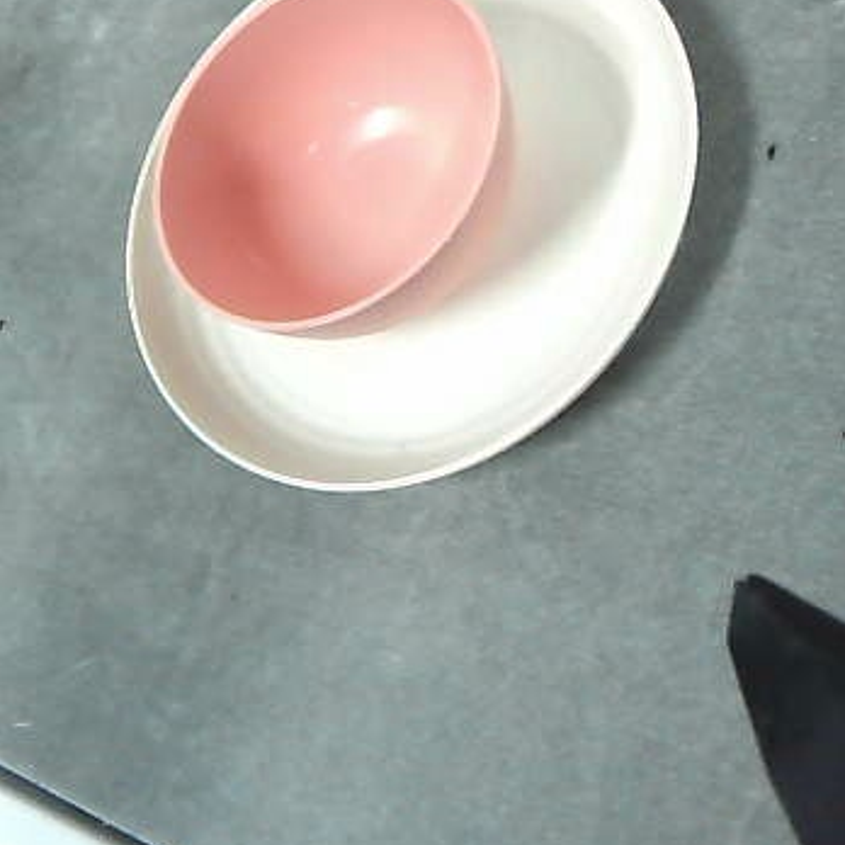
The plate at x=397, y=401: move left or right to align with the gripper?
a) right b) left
b
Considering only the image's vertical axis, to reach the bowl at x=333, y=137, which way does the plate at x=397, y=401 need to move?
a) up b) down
a
